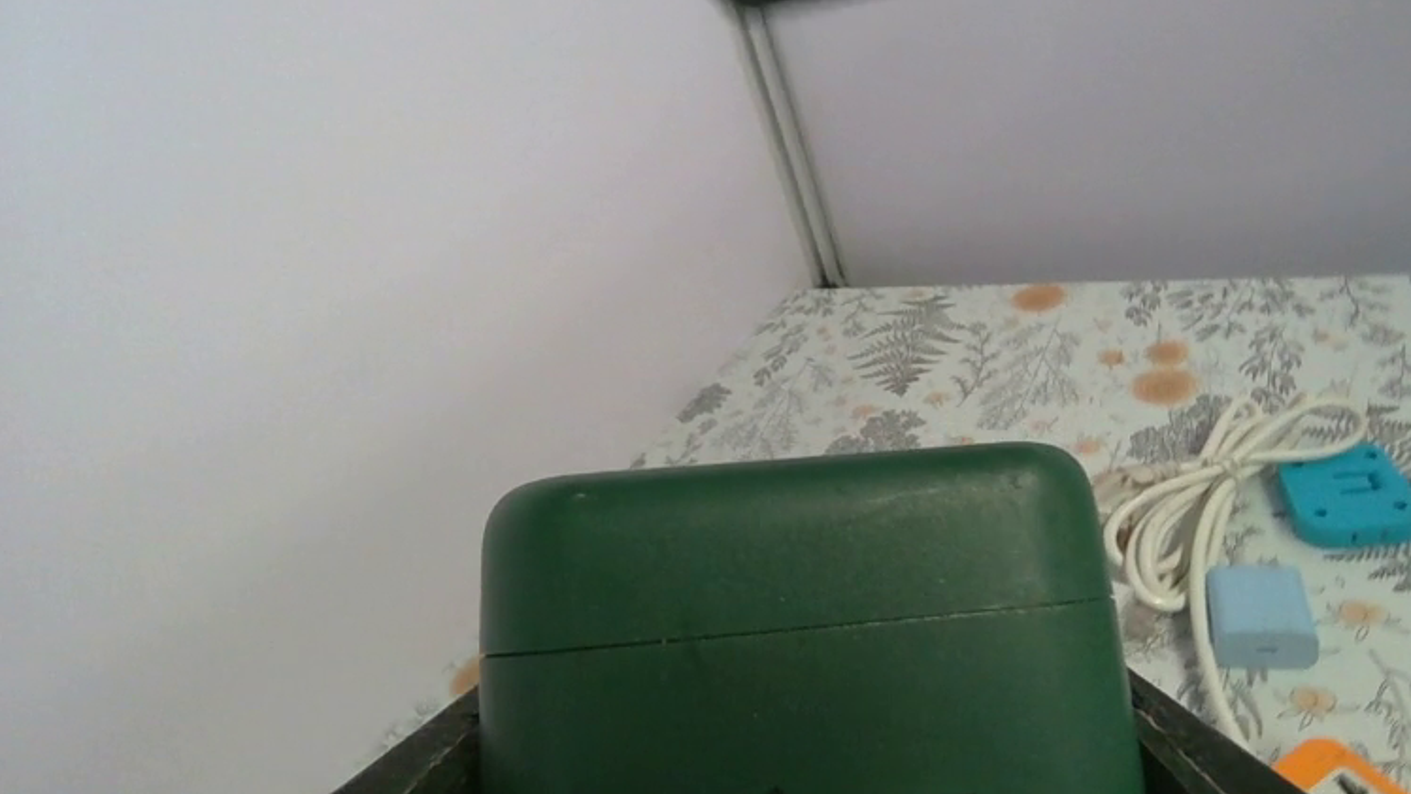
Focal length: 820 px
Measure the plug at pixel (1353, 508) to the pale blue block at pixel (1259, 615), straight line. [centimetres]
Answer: Estimated: 9.8 cm.
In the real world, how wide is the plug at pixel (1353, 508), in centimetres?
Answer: It measures about 6.1 cm.
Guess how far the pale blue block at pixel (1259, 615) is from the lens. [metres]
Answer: I'd say 0.374 m.
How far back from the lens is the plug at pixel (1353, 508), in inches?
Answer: I'd say 16.5 in.
